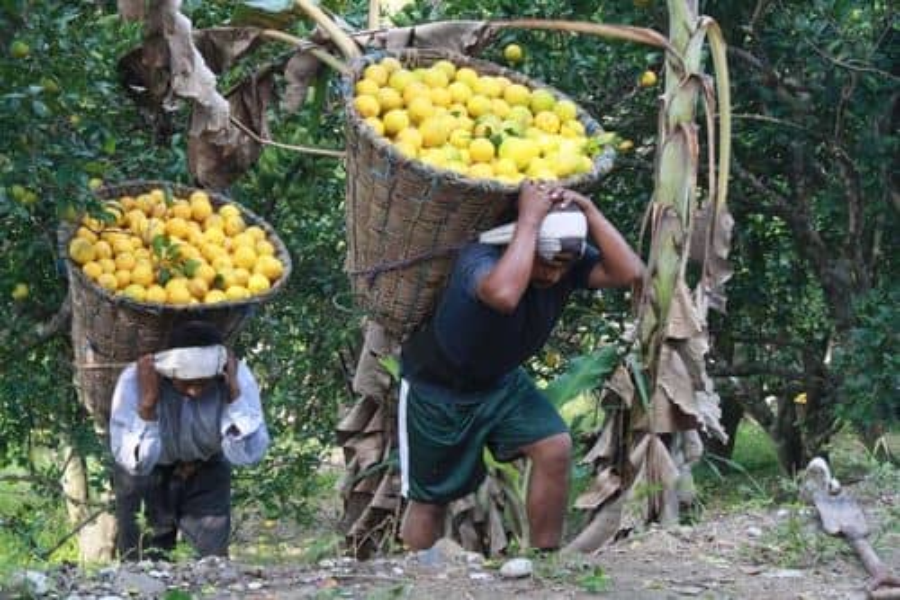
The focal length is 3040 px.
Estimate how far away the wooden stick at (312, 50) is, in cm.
1074.2
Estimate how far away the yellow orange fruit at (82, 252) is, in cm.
1099.2
